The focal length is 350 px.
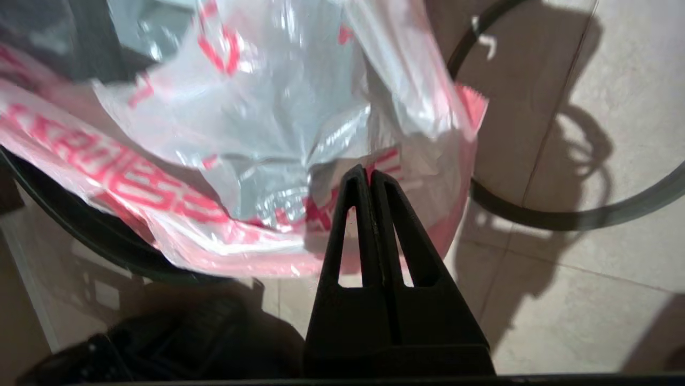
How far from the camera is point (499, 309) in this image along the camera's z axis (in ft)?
1.526

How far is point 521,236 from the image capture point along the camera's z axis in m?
0.417

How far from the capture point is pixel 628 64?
1.039 feet

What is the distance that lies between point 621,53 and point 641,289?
266 millimetres

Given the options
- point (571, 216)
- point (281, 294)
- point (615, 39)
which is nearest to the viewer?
point (615, 39)

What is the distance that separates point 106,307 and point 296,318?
19.12 inches

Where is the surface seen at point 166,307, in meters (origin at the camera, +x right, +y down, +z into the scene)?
(-0.362, 0.234, 0.708)

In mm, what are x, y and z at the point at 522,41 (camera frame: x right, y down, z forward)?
(177, -150, 337)

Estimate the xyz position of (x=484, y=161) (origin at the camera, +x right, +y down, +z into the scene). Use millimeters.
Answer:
(163, -38, 397)

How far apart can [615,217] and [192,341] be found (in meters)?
0.581

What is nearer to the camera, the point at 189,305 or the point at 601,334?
the point at 601,334

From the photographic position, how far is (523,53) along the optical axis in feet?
1.118

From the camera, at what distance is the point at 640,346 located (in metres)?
0.418

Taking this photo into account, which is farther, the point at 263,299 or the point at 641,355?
the point at 263,299

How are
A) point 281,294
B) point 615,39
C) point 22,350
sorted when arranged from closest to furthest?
point 615,39 < point 281,294 < point 22,350

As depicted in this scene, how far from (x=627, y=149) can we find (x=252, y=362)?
0.586 m

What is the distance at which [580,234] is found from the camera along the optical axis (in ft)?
1.289

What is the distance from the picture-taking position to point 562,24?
322 millimetres

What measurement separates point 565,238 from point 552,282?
6.4 centimetres

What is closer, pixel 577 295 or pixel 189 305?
pixel 577 295

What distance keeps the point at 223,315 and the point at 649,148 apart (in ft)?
1.974

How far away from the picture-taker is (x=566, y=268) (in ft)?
1.355

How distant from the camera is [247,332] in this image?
0.595 metres
